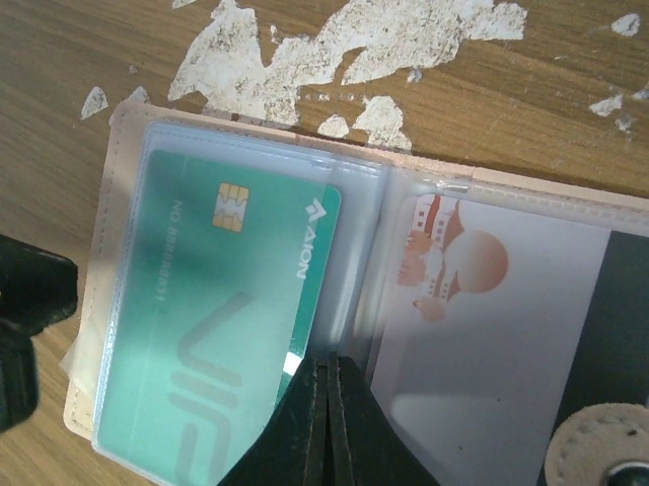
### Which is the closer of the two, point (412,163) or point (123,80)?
It looks like point (412,163) is nearer.

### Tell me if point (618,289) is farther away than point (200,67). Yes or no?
no

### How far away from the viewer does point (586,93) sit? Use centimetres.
8.1 centimeters from the camera.

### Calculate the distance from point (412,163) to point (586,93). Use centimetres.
Just about 3.8 centimeters.

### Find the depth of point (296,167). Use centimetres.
9.1 centimeters or so.

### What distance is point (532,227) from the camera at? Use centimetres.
About 7.9 centimeters.

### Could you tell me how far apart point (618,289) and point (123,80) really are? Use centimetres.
Roughly 14.2 centimeters in a straight line.

